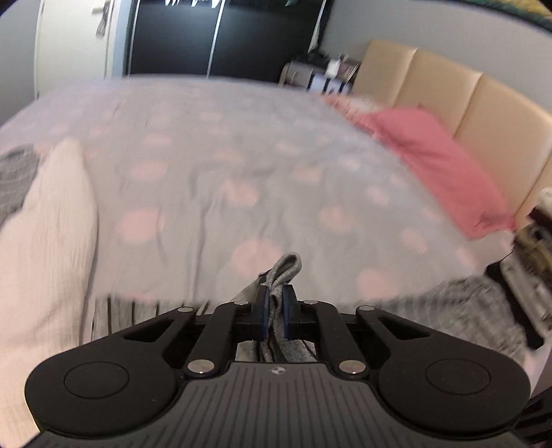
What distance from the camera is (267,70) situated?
6.797ft

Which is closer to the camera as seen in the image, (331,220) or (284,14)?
(331,220)

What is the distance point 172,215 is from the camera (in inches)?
13.92

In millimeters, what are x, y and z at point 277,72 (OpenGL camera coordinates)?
(-16, 1488, -2118)

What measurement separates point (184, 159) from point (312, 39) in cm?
231.8

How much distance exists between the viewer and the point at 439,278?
402 mm

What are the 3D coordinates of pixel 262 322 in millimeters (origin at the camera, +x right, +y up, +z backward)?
(-7, -36, -98)

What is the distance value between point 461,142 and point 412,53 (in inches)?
24.70

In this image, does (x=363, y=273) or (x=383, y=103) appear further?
(x=383, y=103)

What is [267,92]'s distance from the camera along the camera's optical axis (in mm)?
1146

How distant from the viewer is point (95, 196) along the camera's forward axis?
0.338 meters

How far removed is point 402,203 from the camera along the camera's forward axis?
0.580m

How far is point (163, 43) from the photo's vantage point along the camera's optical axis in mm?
1608

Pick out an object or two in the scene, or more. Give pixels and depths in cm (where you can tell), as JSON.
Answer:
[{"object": "bed", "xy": [242, 145], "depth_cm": 59.5}, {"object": "white garment", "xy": [45, 241]}]

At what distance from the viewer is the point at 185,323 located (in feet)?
0.275

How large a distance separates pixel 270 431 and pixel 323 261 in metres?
0.332

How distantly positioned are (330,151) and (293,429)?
730mm

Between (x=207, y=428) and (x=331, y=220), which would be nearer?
(x=207, y=428)
